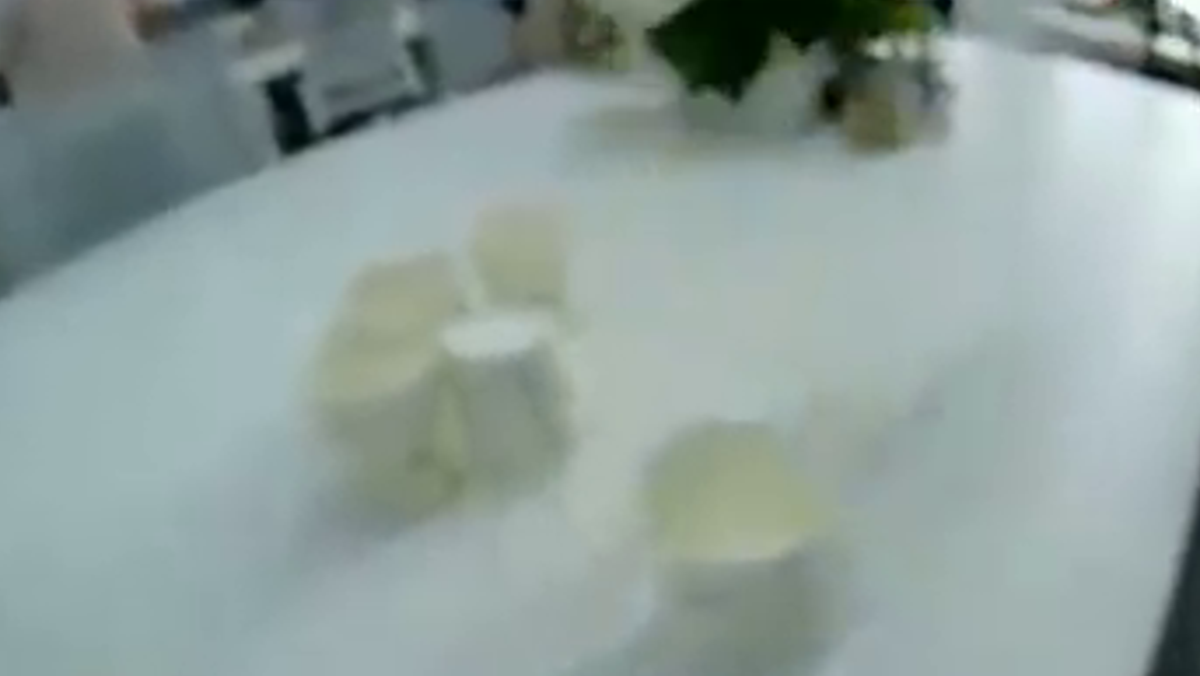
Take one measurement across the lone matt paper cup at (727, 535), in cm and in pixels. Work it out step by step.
Physical size ≈ 5.8 cm
Opposite edges: (648, 535), (827, 535)
Size in pixels = 827 - 648 = 179 px
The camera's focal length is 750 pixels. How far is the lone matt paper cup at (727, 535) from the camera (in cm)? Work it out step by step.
Depth = focal length · physical size / size in pixels = 750 · 5.8 / 179 = 24.3 cm
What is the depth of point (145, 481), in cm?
43.4
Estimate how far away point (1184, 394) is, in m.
0.380
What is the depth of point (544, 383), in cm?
35.2
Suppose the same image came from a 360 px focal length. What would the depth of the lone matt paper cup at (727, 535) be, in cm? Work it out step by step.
Depth = focal length · physical size / size in pixels = 360 · 5.8 / 179 = 11.7 cm
